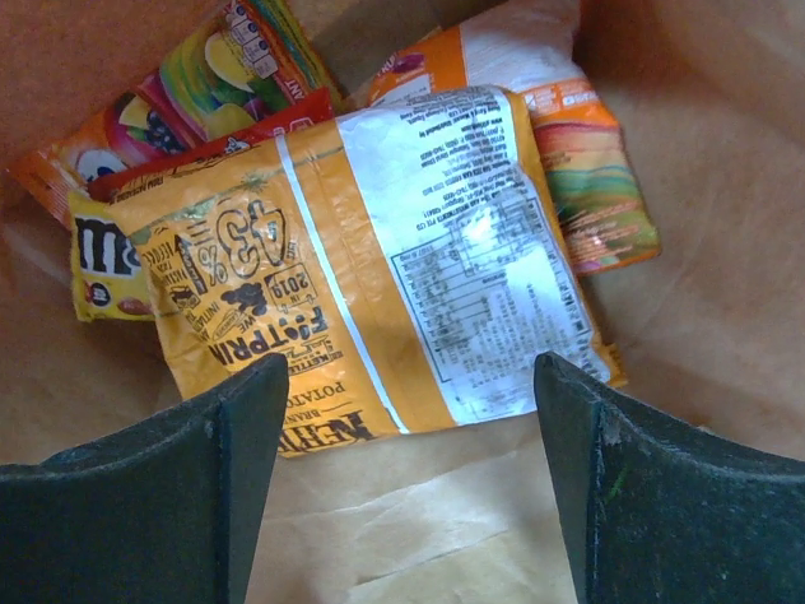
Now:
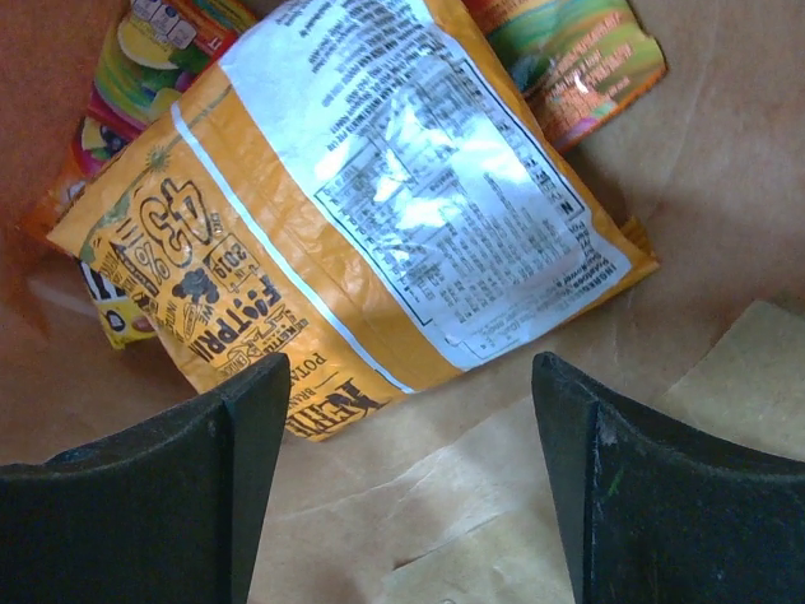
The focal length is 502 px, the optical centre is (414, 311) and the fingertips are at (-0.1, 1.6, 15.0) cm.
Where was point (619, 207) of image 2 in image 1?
[604, 332]
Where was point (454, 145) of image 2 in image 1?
[512, 257]
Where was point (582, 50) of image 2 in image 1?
[604, 215]
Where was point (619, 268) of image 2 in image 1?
[603, 377]
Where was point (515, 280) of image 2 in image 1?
[524, 366]
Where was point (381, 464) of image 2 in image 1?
[348, 489]
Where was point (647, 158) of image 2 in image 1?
[631, 305]
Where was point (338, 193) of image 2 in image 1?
[411, 262]
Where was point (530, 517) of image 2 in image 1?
[488, 554]
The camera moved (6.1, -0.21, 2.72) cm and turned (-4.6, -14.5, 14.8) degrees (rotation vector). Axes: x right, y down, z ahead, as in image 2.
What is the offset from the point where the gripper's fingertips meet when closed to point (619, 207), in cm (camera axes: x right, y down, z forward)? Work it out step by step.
Same point in image 1: (604, 332)
Lens distortion: small
Corrected for the turn = (604, 332) rotated by (4.6, 14.5, -14.8) degrees = (762, 217)
Disparity in x = 762 - 619 = 143 px
Pixels from centre = 762 - 414 = 348 px
Depth = (focal length * move right - pixels from centre * move ahead) / disparity = (502 * 6.1 - 348 * 2.72) / 143 = (3062.2 - 946.56) / 143 = 2115.64 / 143 = 14.8 cm
Right of the camera = (x - centre x) * depth / focal length = (619 - 414) * 14.8 / 502 = 6.0 cm
Down from the camera = (y - centre y) * depth / focal length = (207 - 311) * 14.8 / 502 = -3.1 cm
From the fingertips = (right, down, depth) - fingertips = (6.0, -3.1, 14.8) - (-0.1, 1.6, 15.0) = (6.1, -4.7, -0.2) cm
Between the fingers? no
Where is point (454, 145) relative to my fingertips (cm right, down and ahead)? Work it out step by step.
Same point in image 1: (512, 257)
Lens distortion: small
Corrected for the turn = (512, 257) rotated by (4.6, 14.5, -14.8) degrees = (630, 167)
Disparity in x = 630 - 454 = 176 px
Pixels from centre = 630 - 414 = 216 px
Depth = (focal length * move right - pixels from centre * move ahead) / disparity = (502 * 6.1 - 216 * 2.72) / 176 = (3062.2 - 587.52) / 176 = 2474.68 / 176 = 14.1 cm
Right of the camera = (x - centre x) * depth / focal length = (454 - 414) * 14.1 / 502 = 1.1 cm
Down from the camera = (y - centre y) * depth / focal length = (145 - 311) * 14.1 / 502 = -4.7 cm
From the fingertips = (right, down, depth) - fingertips = (1.1, -4.7, 14.1) - (-0.1, 1.6, 15.0) = (1.2, -6.3, -0.9) cm
Between the fingers? no
